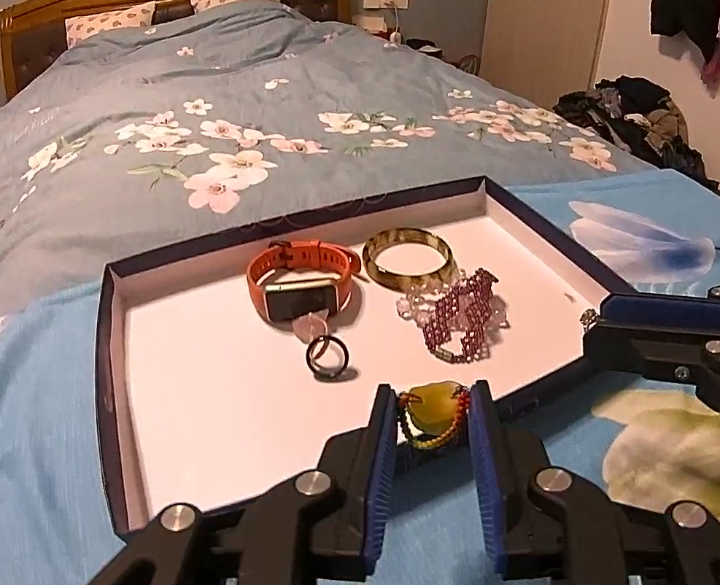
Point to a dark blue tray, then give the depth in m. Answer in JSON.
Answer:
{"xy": [114, 366], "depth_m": 0.223}

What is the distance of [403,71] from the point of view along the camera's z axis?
1118 millimetres

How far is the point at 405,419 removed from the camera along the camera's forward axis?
122 millimetres

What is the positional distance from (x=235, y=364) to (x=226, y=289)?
0.216 ft

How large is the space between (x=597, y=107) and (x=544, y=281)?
60.73 inches

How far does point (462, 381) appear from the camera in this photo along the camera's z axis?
23.1 cm

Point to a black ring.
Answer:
(328, 359)

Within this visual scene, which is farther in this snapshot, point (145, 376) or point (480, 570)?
point (145, 376)

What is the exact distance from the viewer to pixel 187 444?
202 millimetres

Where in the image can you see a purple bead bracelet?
(463, 315)

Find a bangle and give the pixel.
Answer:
(408, 258)

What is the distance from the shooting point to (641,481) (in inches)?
6.84

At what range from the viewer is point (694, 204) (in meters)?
0.40

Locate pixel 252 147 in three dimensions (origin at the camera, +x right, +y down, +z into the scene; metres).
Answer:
(-0.162, -0.208, 0.623)

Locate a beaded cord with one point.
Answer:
[435, 406]

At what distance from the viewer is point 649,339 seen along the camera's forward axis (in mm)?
128

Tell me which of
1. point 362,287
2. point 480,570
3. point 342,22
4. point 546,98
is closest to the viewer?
point 480,570

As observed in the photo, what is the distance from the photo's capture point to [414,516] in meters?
0.17

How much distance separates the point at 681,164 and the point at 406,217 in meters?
1.47

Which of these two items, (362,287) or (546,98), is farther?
(546,98)

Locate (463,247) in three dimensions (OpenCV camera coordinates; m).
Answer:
(0.077, -0.033, 0.327)

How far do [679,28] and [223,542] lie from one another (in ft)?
6.02

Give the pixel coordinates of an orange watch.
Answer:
(303,279)
